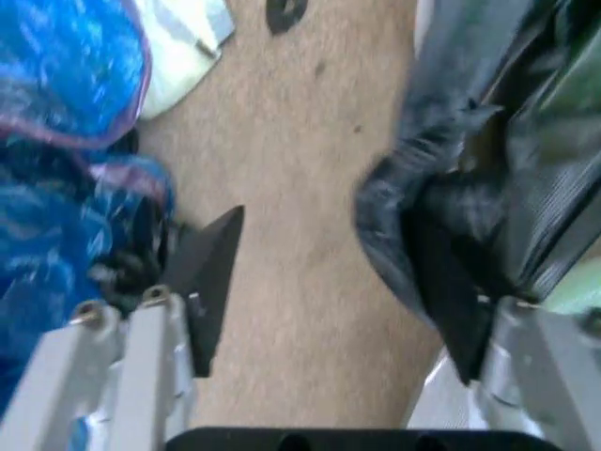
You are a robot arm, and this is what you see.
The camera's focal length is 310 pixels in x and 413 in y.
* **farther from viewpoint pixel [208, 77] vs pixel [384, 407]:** pixel [208, 77]
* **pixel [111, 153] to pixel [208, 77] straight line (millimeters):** 152
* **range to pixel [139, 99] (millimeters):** 359
